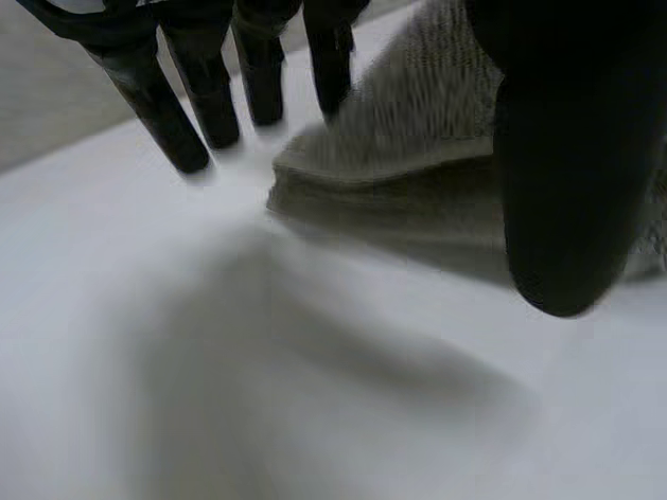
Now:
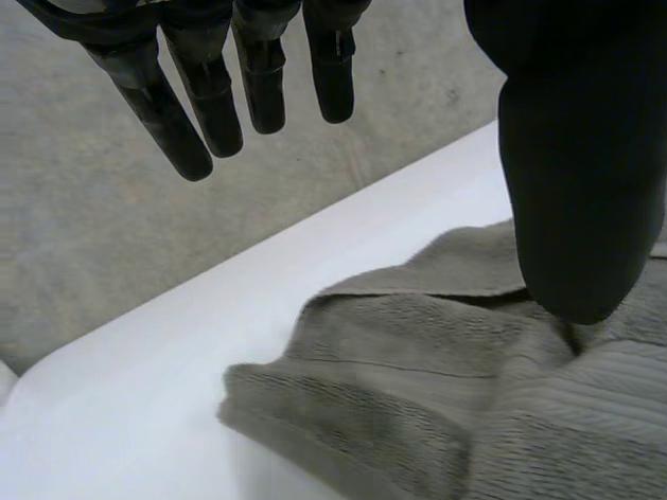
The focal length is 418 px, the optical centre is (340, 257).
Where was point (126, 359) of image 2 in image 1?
out of view
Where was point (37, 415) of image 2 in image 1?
out of view
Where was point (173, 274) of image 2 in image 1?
out of view
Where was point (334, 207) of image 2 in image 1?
[123, 128]
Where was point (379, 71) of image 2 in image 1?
out of view
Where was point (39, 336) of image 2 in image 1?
out of view
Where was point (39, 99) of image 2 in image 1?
out of view
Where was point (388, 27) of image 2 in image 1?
out of view
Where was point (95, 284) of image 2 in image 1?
out of view
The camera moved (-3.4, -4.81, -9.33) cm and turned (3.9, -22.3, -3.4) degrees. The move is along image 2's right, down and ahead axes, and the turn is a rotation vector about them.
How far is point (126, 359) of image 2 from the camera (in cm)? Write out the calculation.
In image 1: out of view, so can't triangulate
Estimated depth ~ 48.2 cm
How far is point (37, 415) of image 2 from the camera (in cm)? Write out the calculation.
In image 1: out of view, so can't triangulate
Estimated depth ~ 44.6 cm
